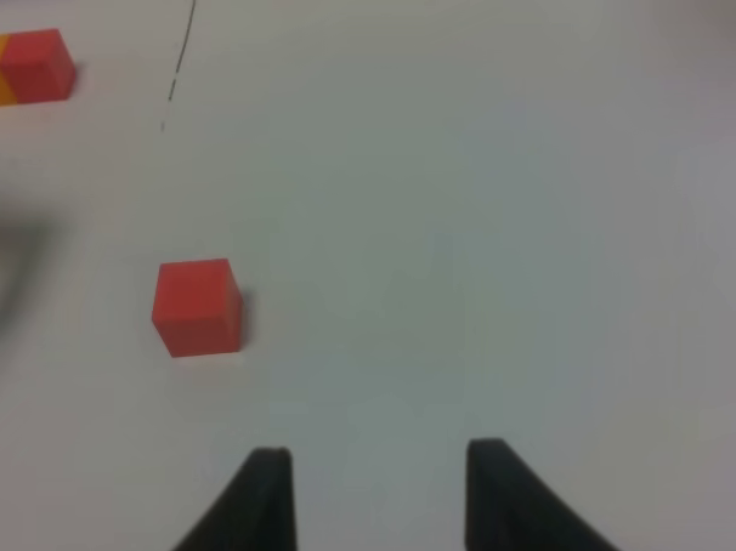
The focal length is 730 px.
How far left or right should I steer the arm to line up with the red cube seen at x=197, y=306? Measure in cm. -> left 8.0
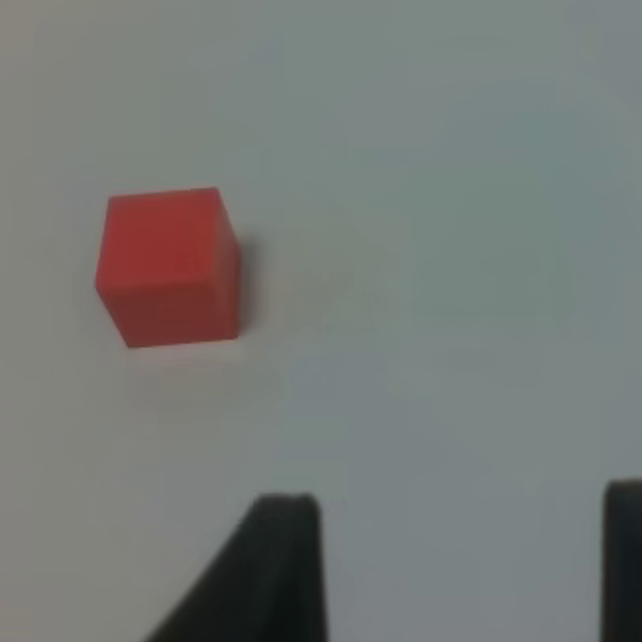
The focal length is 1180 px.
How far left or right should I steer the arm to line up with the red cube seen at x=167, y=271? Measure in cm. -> left 8.0
